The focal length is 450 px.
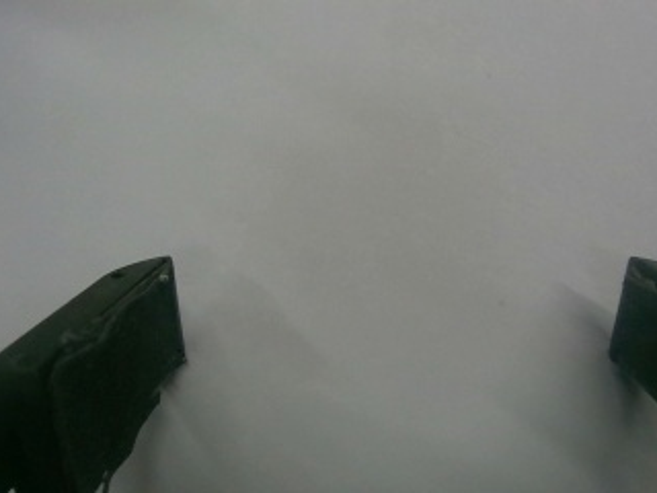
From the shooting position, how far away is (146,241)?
12.8 cm

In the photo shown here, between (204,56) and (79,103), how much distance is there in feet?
0.141

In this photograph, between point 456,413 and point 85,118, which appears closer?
point 456,413

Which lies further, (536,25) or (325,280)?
(536,25)

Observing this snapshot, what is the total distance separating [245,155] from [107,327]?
0.082m

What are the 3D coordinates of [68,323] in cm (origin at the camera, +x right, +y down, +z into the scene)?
(-3.6, 1.1, 6.4)

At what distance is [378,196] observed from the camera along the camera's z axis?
0.428 feet

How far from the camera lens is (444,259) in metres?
0.122

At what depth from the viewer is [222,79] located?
151mm

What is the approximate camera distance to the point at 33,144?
14.2 cm

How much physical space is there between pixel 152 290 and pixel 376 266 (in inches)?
2.44

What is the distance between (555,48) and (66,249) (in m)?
0.168

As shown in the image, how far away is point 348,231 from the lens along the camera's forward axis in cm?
12.7

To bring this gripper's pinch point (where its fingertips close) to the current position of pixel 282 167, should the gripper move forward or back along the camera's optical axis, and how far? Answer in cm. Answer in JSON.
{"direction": "forward", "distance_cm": 2.4}

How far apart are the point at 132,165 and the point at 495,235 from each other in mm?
109

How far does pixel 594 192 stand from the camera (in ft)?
0.420

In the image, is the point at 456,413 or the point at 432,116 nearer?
the point at 456,413

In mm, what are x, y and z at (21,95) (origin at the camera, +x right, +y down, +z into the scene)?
(-100, -49, 151)

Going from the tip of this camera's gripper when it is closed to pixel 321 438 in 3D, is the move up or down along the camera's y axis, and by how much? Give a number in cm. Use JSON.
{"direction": "down", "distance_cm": 3.9}

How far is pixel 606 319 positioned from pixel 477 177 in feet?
0.173

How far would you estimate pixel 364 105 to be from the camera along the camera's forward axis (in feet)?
0.471

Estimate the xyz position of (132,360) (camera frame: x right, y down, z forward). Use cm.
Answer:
(-3.1, 1.8, 7.3)

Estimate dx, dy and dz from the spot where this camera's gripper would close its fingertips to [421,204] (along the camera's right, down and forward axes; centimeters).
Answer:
(1.1, -1.9, 1.7)

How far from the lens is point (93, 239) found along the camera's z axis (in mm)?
129

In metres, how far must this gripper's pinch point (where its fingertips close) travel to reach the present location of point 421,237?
0.019
